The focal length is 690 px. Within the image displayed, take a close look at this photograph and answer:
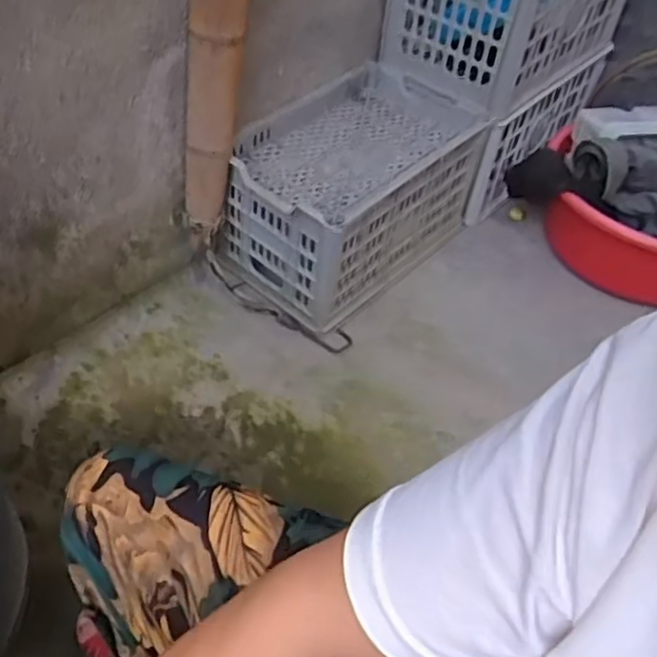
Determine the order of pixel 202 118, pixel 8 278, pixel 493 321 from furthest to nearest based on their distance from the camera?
pixel 493 321 → pixel 202 118 → pixel 8 278

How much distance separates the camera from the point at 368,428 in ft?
3.573

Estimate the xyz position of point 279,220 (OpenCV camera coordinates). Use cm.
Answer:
(-7.9, -17.3, 110.5)

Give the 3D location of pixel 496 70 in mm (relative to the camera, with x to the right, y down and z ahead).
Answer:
(288, -447, 1217)

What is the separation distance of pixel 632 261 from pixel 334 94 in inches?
23.97

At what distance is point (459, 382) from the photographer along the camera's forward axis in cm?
116.7

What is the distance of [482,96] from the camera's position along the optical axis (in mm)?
1255

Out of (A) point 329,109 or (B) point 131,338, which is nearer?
(B) point 131,338

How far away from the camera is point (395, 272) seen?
1324mm

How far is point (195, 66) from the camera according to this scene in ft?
3.242

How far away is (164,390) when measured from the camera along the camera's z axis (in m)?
1.110

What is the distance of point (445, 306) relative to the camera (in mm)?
1308

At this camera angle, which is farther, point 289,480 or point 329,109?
point 329,109

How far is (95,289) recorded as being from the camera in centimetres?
110.6

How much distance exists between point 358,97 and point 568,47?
40.3 centimetres

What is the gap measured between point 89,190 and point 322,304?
430 mm

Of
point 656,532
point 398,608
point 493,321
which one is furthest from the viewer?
point 493,321

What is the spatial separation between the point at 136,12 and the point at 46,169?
0.236 meters

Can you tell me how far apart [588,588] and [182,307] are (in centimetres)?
101.8

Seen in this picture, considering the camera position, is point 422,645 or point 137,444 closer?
point 422,645

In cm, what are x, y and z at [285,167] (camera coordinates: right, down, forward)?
(-7.5, -28.0, 119.6)

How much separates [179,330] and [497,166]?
2.429 ft

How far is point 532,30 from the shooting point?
1.190 meters
